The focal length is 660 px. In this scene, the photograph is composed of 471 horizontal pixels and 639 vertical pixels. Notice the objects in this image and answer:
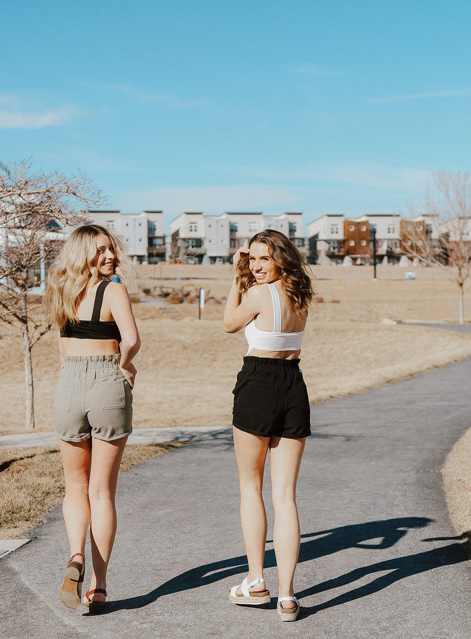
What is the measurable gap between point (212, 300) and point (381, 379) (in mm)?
27692

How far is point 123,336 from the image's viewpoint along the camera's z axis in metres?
3.49

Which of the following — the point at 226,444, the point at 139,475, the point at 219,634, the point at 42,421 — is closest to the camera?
the point at 219,634

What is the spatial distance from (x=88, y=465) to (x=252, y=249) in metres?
1.47

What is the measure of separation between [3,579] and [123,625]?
1004 mm

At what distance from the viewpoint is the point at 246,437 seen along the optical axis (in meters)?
3.50

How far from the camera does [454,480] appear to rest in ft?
21.3

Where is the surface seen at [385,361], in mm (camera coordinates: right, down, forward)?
(5368, 1487, 23766)

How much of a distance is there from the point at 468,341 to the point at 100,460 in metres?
24.4

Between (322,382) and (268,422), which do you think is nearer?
(268,422)

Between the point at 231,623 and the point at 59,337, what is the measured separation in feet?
5.71

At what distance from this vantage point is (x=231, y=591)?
11.8 ft

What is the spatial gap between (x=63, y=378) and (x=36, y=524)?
6.81 ft

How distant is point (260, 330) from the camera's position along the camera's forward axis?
3.51 metres

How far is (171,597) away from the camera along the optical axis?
3.69m

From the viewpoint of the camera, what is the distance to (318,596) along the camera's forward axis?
3.71m

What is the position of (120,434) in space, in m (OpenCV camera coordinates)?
(-0.60, 0.60, 3.45)

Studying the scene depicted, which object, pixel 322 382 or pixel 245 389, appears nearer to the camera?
pixel 245 389

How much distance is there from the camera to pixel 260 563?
11.6ft

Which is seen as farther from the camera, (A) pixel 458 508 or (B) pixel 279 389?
(A) pixel 458 508

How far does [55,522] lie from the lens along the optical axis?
202 inches

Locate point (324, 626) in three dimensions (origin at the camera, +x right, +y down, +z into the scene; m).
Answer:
(0.44, 1.53, 3.31)

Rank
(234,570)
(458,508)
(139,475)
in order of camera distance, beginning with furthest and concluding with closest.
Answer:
(139,475)
(458,508)
(234,570)
